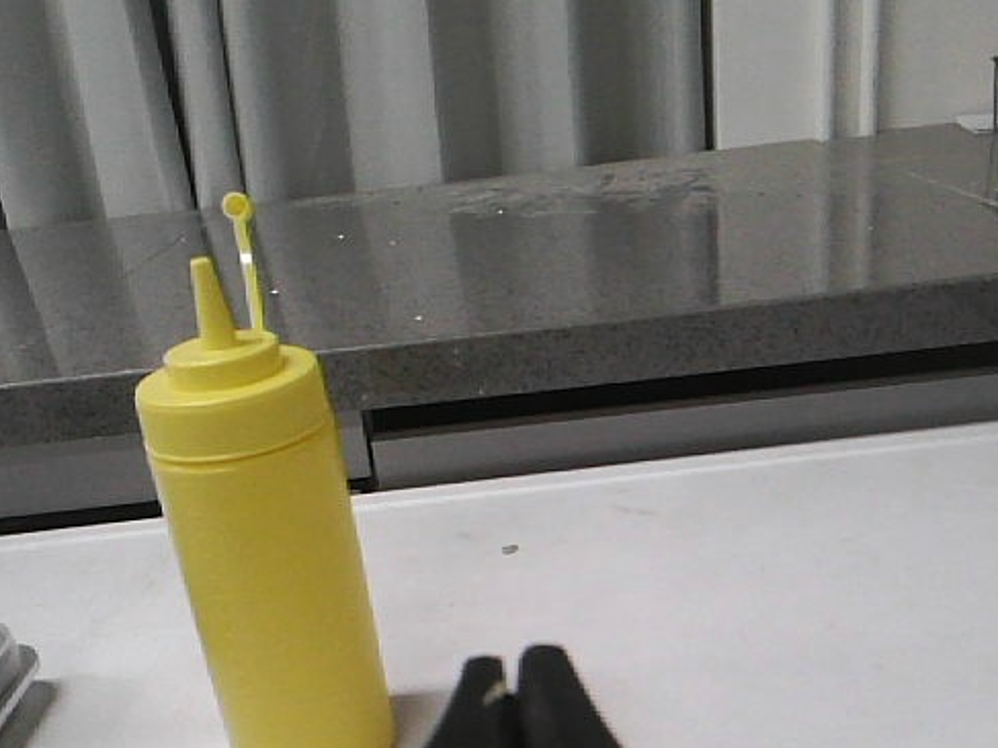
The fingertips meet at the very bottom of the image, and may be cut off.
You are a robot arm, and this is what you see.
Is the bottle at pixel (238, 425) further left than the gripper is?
Yep

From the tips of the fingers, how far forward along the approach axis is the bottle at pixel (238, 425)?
199 mm more.

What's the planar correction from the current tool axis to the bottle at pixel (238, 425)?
It's 90 mm to the left and 32 mm down in the gripper's frame.

